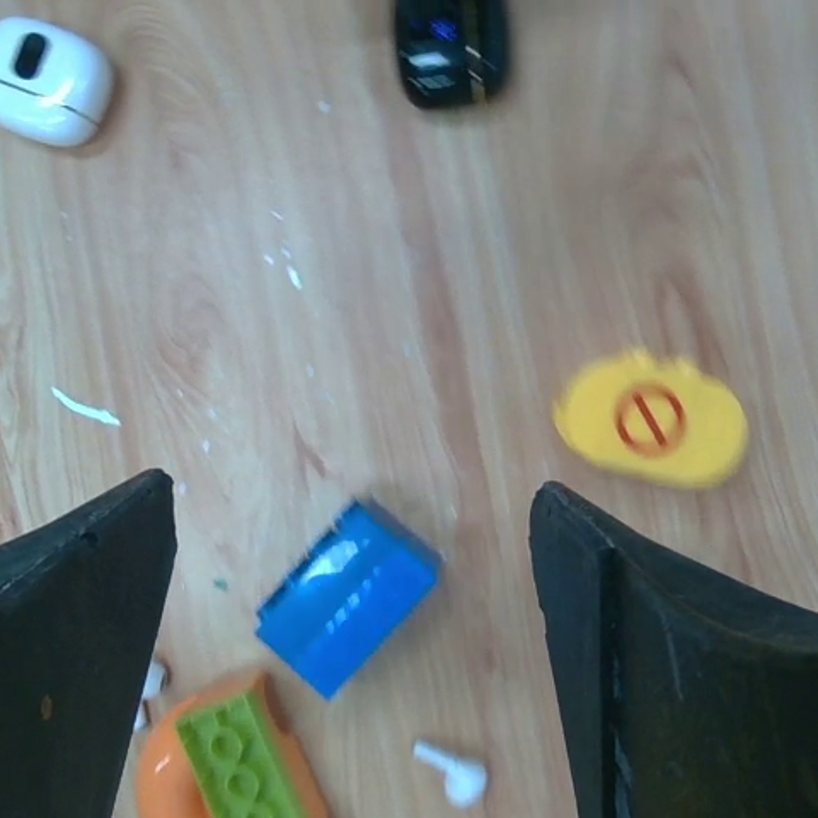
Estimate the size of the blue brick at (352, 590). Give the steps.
True span ≈ 6.7 cm
Edges: (288, 664), (406, 529)
Apparent span = √((406 − 288)² + (664 − 529)²) = 179 px
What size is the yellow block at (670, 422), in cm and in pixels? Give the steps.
True span ≈ 6.5 cm
Edges: (563, 395), (746, 441)
Apparent span = √((746 − 563)² + (441 − 395)²) = 189 px
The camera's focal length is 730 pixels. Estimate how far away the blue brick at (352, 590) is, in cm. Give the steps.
Depth = focal length × true span ÷ apparent span = 730 × 6.7 ÷ 179 = 27.3 cm
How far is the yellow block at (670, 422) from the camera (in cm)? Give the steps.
Depth = focal length × true span ÷ apparent span = 730 × 6.5 ÷ 189 = 25.1 cm
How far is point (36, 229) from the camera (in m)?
0.31
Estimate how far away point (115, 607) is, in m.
0.11
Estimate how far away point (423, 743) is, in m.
0.30
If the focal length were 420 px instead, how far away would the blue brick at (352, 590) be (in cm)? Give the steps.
Depth = focal length × true span ÷ apparent span = 420 × 6.7 ÷ 179 = 15.7 cm
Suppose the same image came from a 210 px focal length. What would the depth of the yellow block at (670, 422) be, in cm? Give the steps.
Depth = focal length × true span ÷ apparent span = 210 × 6.5 ÷ 189 = 7.2 cm
